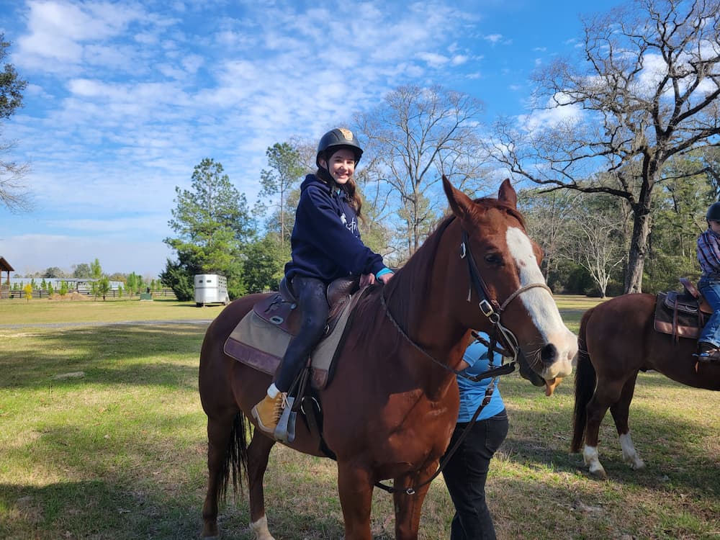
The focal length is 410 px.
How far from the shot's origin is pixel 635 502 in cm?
424

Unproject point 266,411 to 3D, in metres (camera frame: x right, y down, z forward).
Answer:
(-0.60, 0.91, 2.67)

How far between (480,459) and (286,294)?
5.45 ft

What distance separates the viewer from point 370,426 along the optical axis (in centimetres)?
215

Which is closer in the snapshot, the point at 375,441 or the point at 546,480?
the point at 375,441

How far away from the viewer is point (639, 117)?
1462 cm

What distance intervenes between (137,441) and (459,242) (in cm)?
584

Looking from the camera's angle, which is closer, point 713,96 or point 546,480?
point 546,480

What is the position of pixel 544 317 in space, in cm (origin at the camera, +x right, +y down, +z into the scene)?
(73, 19, 164)

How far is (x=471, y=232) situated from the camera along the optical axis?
6.35 feet

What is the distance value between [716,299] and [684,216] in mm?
34442

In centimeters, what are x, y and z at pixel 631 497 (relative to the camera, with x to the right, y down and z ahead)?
(285, 239, 435)

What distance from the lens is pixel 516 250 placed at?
5.90 ft

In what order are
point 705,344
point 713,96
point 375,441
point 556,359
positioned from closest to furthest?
1. point 556,359
2. point 375,441
3. point 705,344
4. point 713,96

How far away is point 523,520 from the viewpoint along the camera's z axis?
3881mm

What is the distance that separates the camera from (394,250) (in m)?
30.2

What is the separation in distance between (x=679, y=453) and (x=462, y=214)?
5.66 m

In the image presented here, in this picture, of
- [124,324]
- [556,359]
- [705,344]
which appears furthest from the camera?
[124,324]

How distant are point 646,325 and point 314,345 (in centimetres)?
471

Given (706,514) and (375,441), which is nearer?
(375,441)

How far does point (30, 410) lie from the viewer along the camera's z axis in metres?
7.00

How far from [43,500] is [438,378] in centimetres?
447

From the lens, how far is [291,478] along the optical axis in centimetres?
477
